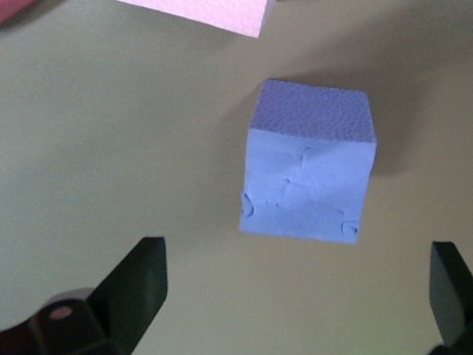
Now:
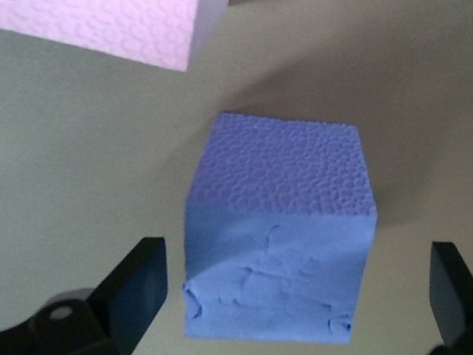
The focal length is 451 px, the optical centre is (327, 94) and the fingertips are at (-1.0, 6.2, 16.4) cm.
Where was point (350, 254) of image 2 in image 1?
[358, 171]
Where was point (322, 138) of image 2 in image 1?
[341, 98]
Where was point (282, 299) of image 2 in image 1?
[309, 205]
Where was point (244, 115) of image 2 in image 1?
[284, 81]
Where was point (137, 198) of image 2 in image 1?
[202, 144]
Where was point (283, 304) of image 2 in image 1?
[310, 209]
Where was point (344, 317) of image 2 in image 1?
[353, 222]
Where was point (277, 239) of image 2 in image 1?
[308, 158]
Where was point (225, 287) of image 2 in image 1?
[271, 193]
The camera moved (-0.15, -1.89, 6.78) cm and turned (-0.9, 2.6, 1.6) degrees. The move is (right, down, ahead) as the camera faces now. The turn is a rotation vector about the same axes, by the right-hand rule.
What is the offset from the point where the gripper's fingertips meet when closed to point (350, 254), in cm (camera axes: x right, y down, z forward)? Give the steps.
Match in image 1: (358, 171)
Lens distortion: small
With the camera's turn undone = (358, 171) rotated by (0.9, -2.6, -1.6) degrees = (339, 163)
Shift in y = 163 - 254 = -91 px
Pixels from centre = 163 - 94 = 69 px
Depth = (focal length * move down - pixels from centre * move ahead) / shift = (451 * (-1.89) - 69 * 6.78) / (-91) = (-852.39 - 467.82) / (-91) = -1320.21 / (-91) = 14.5 cm
Right of the camera = (x - centre x) * depth / focal length = (350 - 327) * 14.5 / 451 = 0.7 cm
Down from the camera = (y - centre y) * depth / focal length = (254 - 94) * 14.5 / 451 = 5.1 cm
From the fingertips = (right, down, depth) - fingertips = (0.7, 5.1, 14.5) - (-1.0, 6.2, 16.4) = (1.7, -1.1, -1.9) cm
Between the fingers? maybe
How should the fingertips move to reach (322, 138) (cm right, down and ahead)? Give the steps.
Match in image 1: (341, 98)
Lens distortion: small
With the camera's turn undone = (341, 98) rotated by (0.9, -2.6, -1.6) degrees = (321, 91)
Shift in y = 91 - 138 = -47 px
Pixels from centre = 91 - 94 = -3 px
Depth = (focal length * move down - pixels from centre * move ahead) / shift = (451 * (-1.89) - (-3) * 6.78) / (-47) = (-852.39 - (-20.34)) / (-47) = -832.05 / (-47) = 17.7 cm
Right of the camera = (x - centre x) * depth / focal length = (322 - 327) * 17.7 / 451 = -0.2 cm
Down from the camera = (y - centre y) * depth / focal length = (138 - 94) * 17.7 / 451 = 1.7 cm
From the fingertips = (right, down, depth) - fingertips = (-0.2, 1.7, 17.7) - (-1.0, 6.2, 16.4) = (0.8, -4.5, 1.3) cm
Between the fingers? no
